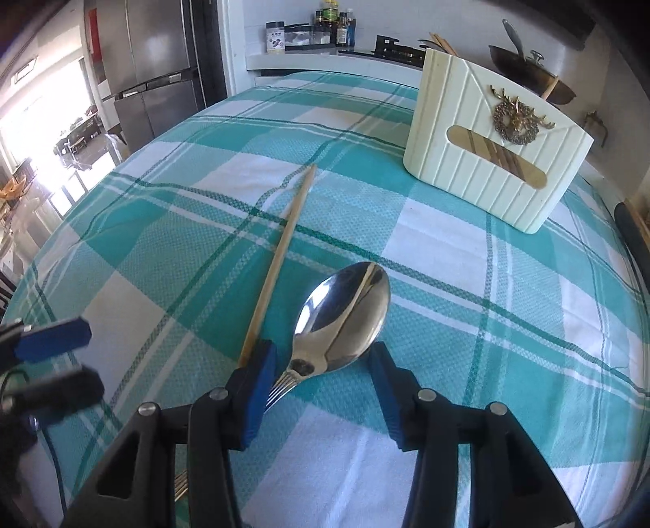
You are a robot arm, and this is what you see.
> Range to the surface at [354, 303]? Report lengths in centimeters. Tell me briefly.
It's roughly 11.2 cm from the lens.
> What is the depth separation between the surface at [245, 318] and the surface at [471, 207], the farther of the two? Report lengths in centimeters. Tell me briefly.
My estimate is 5.9 cm.
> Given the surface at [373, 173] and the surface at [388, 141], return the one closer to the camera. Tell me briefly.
That's the surface at [373, 173].
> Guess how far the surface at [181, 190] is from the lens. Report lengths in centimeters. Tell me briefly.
It's roughly 19.4 cm from the lens.
